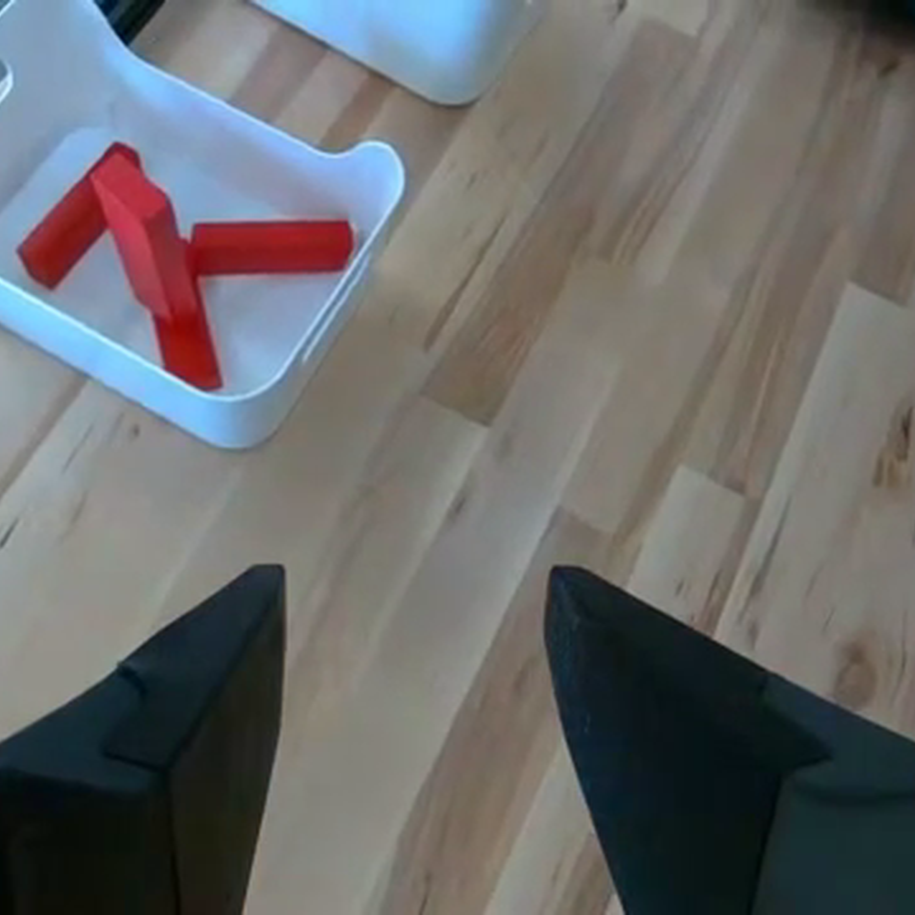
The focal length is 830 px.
1. Should the hand be moved left or right to match up with the white bin at x=47, y=92?
Left
2. what's the forward distance to the white bin at x=47, y=92 from the fingertips along the tool axis
~0.340 m
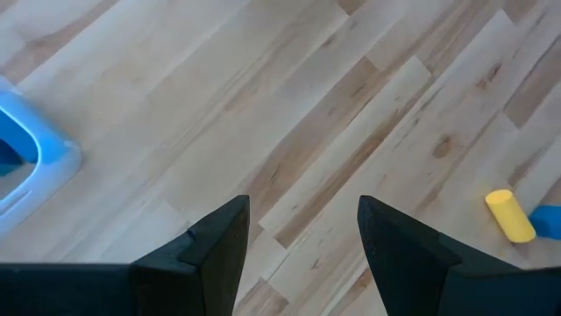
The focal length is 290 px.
3. Should the hand be moved left or right to match up with the blue block at x=546, y=215?
Right
4. what's the forward distance to the blue block at x=546, y=215 from the fingertips along the tool axis
~0.215 m
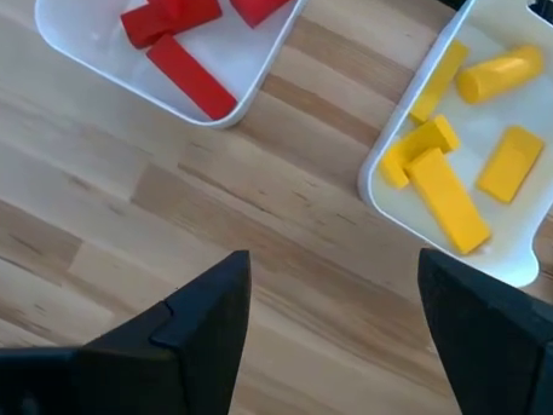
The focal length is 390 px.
5. Should the hand be moved left or right to match up with the red block at x=168, y=56?
Left
6. what's the forward distance to the red block at x=168, y=56 from the fingertips along the tool axis
~0.234 m
